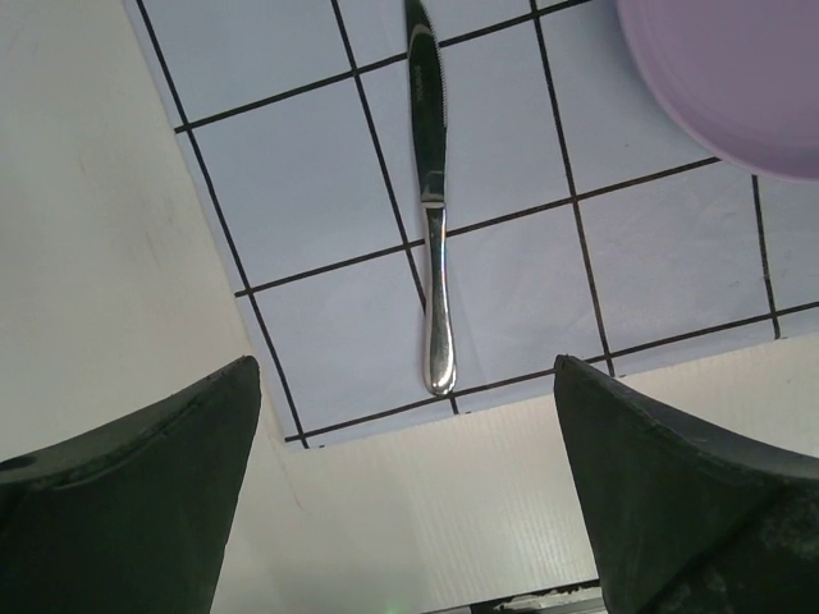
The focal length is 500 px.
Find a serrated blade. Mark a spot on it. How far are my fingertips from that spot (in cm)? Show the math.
Where the fingertips would meet: pixel (405, 370), depth ≈ 14.9 cm
Serrated blade: pixel (428, 102), depth ≈ 22.6 cm
Forward = object depth - fingertip depth = 22.6 - 14.9 = 7.7 cm
Right of the fingertips ≈ 0.9 cm
Down from the fingertips ≈ -11.2 cm
Straight-line distance = √(forward² + right² + down²) = √(7.7² + 0.9² + (-11.2)²) = 13.6 cm
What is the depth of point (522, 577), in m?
0.295
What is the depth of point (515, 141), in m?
0.230
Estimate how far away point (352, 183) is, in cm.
23.8
